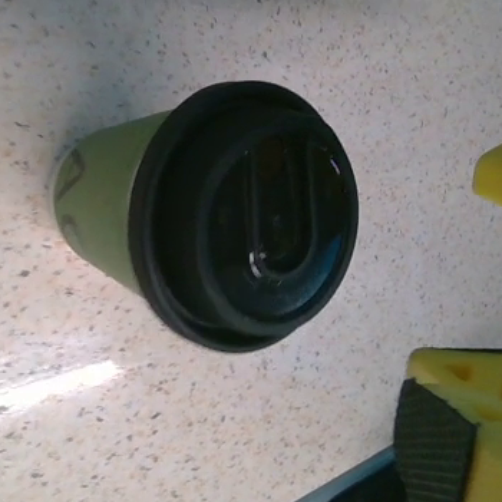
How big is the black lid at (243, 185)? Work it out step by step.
Actual size: about 8.5 cm
Edges: (243, 83), (243, 350)
Size in pixels = 350 - 83 = 267 px
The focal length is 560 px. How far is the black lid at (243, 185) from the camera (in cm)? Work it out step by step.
Distance from the camera = focal length * actual size / size in pixels = 560 * 8.5 / 267 = 17.8 cm
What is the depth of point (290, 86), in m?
0.337
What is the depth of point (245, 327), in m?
0.168
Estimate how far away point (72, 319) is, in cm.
26.8
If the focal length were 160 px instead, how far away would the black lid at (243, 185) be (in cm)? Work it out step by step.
Distance from the camera = focal length * actual size / size in pixels = 160 * 8.5 / 267 = 5.1 cm
